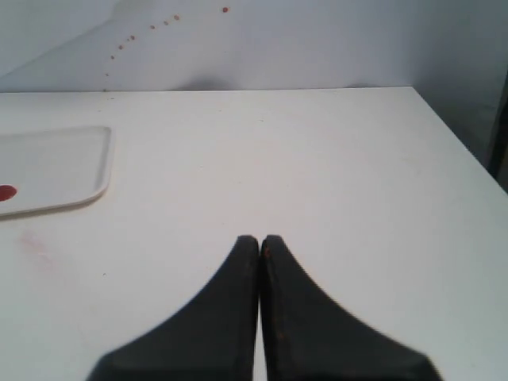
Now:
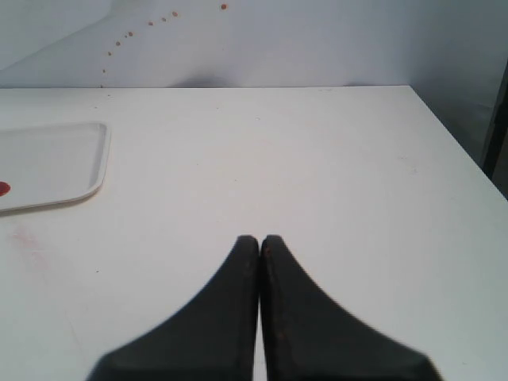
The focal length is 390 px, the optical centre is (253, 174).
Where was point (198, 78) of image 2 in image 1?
[201, 81]
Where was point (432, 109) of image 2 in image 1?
[434, 109]
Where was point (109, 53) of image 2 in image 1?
[112, 57]
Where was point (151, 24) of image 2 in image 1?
[153, 27]
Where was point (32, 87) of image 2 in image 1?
[36, 92]
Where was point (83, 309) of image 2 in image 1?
[90, 311]
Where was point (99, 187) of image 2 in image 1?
[105, 190]
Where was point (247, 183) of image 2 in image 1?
[251, 185]
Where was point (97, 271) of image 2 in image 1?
[103, 274]
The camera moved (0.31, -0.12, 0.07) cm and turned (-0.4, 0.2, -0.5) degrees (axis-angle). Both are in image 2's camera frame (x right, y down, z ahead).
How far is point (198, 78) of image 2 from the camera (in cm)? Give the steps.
In image 1: (201, 81)
Lens distortion: small
Without the rotation = (201, 81) rotated by (0.4, -0.2, 0.5) degrees = (200, 78)
Disparity in x = 200 - 198 = 2 px, too small to triangulate
Estimated depth ≈ 70.8 cm
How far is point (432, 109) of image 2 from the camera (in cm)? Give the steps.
In image 1: (434, 109)
Lens distortion: small
Without the rotation = (434, 109) rotated by (0.4, -0.2, 0.5) degrees = (433, 108)
Disparity in x = 433 - 432 = 1 px, too small to triangulate
Estimated depth ≈ 74.3 cm
